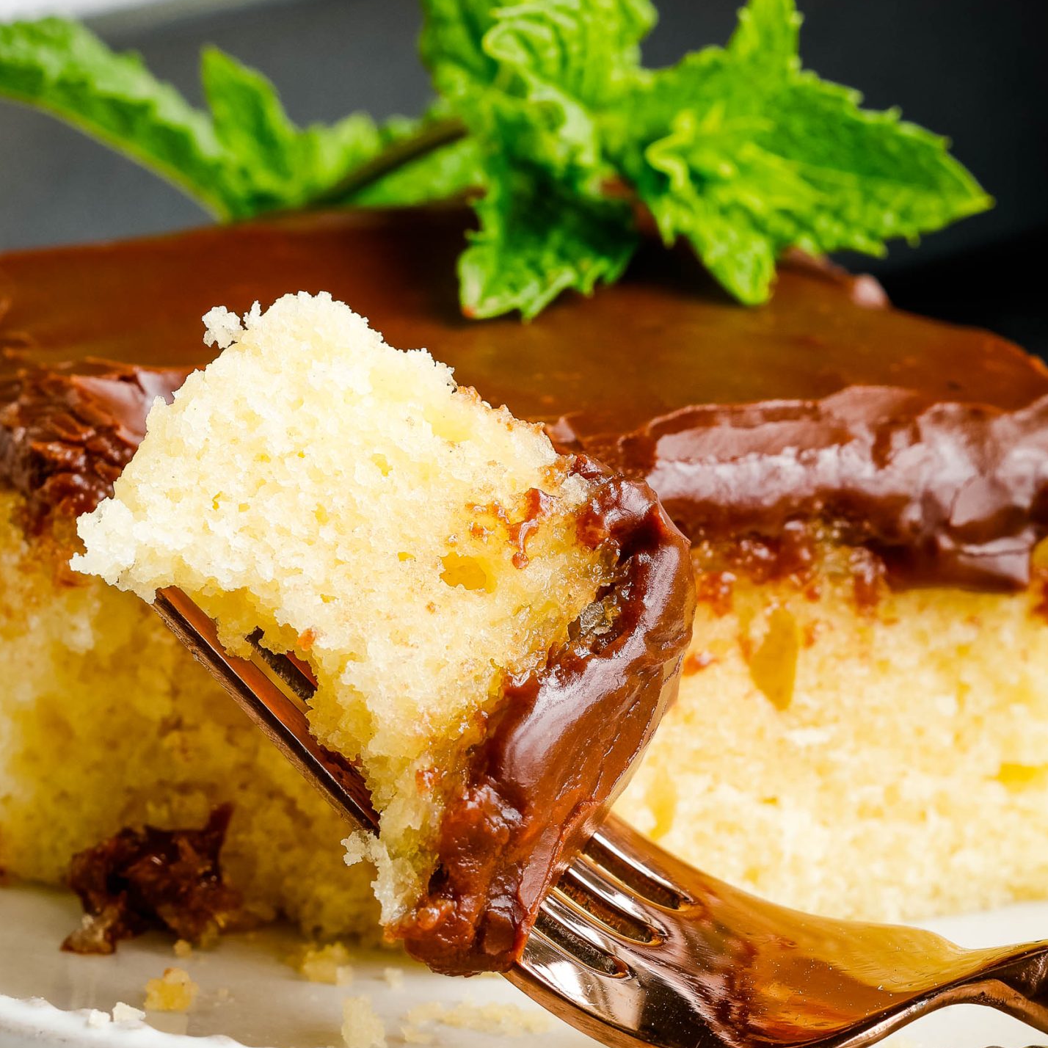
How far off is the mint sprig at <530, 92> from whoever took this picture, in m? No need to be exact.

0.28

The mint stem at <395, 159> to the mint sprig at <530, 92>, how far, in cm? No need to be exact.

2

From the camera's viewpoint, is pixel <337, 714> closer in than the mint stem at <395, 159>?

yes

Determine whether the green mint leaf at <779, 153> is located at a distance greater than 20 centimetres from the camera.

yes

